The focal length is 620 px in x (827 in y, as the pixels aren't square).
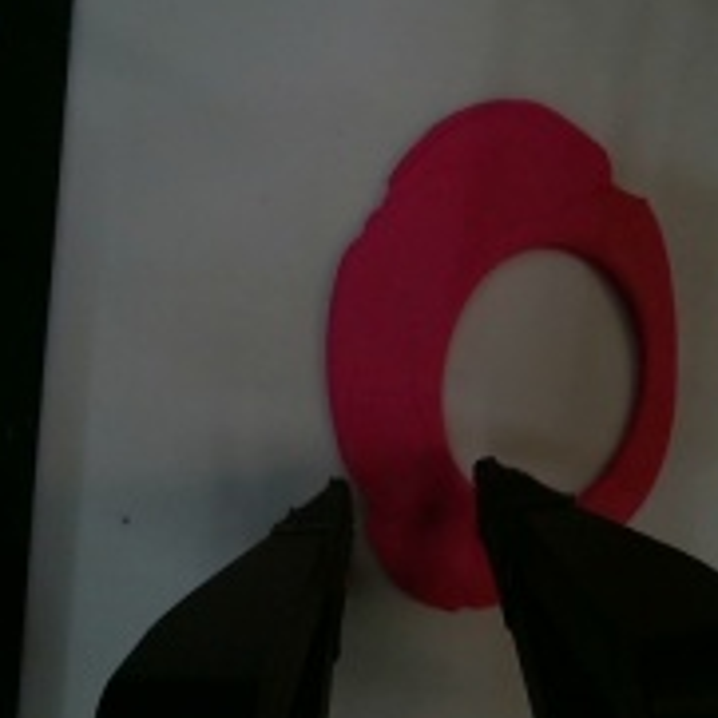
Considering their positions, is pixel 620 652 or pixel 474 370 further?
pixel 474 370

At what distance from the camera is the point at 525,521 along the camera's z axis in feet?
0.356

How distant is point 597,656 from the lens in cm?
8.2

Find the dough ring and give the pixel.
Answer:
(505, 176)

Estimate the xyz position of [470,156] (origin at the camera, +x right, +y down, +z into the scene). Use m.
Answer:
(0.027, -0.037, 0.151)

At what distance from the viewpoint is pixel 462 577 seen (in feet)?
0.508

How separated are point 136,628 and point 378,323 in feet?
0.267

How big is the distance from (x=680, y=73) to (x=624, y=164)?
0.076 ft

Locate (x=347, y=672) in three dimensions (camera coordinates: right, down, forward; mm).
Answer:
(-3, 59, 154)

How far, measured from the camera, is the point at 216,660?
0.252ft

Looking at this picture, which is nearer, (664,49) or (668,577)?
(668,577)

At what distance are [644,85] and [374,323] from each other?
83 millimetres

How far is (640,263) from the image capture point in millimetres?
156

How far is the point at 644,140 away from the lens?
0.514ft

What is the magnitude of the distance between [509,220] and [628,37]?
0.155ft

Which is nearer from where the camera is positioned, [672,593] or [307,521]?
[672,593]

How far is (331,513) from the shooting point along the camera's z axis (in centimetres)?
12.5

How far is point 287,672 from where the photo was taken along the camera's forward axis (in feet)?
0.272
